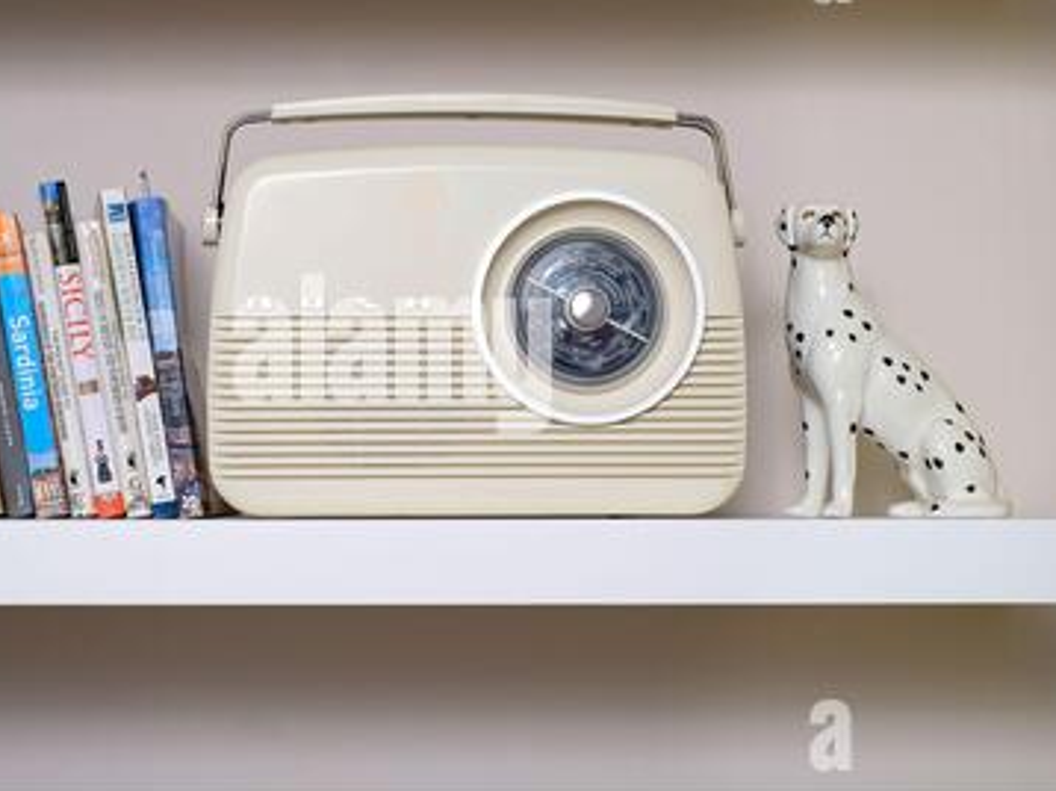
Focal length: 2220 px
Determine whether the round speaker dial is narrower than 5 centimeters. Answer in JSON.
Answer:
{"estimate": false}
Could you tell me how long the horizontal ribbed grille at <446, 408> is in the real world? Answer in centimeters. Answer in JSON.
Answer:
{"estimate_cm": 31}
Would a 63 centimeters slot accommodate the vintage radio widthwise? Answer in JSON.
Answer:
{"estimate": true}
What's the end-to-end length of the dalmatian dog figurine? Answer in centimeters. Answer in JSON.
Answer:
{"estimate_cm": 21}
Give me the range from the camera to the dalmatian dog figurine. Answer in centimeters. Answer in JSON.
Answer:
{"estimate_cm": 138}
